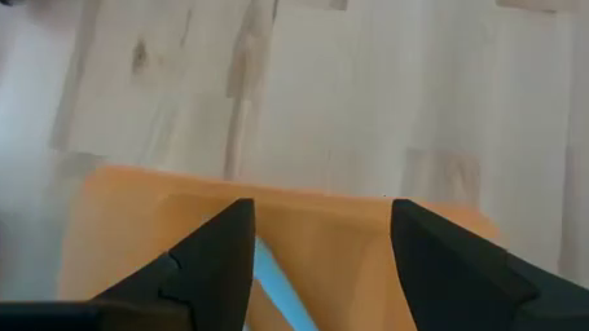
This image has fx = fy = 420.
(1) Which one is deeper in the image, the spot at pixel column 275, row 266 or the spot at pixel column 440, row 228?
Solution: spot at pixel column 275, row 266
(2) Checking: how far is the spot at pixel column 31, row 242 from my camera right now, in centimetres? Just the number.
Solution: 25.6
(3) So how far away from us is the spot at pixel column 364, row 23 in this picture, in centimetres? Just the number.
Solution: 25.2
